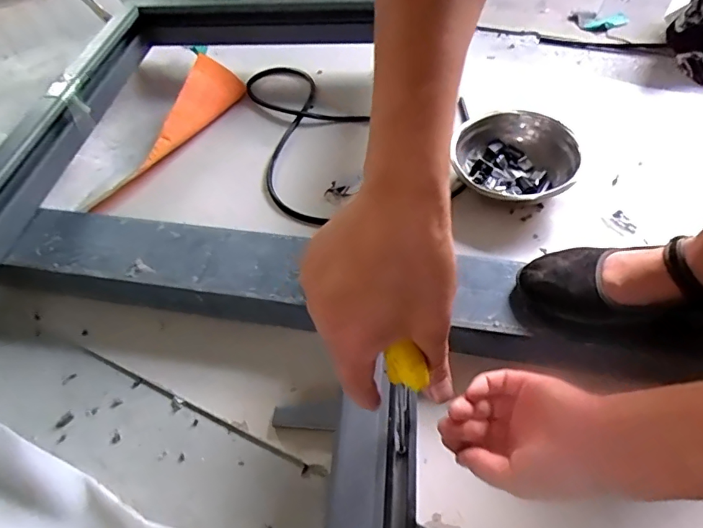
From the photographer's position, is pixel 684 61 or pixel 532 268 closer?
pixel 684 61

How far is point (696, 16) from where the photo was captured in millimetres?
270

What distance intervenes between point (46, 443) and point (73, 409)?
0.04m

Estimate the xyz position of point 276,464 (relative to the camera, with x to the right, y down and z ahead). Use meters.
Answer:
(-0.076, 0.204, 0.483)

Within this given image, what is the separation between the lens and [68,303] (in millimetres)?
617

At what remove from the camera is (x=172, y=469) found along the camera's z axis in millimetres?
486

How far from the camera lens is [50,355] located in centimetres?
57.9

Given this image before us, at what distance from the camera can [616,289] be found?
45.5cm

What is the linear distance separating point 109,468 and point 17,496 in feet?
0.29

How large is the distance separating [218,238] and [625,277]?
46.0cm

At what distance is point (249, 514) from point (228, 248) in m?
0.30

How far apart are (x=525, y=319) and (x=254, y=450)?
315 mm

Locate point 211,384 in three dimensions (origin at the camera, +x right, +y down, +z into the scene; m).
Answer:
(-0.157, 0.135, 0.533)

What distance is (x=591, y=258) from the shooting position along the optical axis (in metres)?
0.50

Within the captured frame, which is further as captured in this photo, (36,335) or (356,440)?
(36,335)

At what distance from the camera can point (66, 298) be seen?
619 mm

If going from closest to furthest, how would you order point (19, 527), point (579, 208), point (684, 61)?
point (684, 61), point (19, 527), point (579, 208)

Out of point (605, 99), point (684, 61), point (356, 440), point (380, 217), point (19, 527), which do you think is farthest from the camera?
point (605, 99)

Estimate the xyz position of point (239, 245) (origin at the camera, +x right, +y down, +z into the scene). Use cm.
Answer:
(-14.1, -2.4, 59.5)

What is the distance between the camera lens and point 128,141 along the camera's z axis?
0.84m

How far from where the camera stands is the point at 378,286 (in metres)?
0.23

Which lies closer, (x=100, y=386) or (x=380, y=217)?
(x=380, y=217)

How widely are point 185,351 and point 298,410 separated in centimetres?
15.9
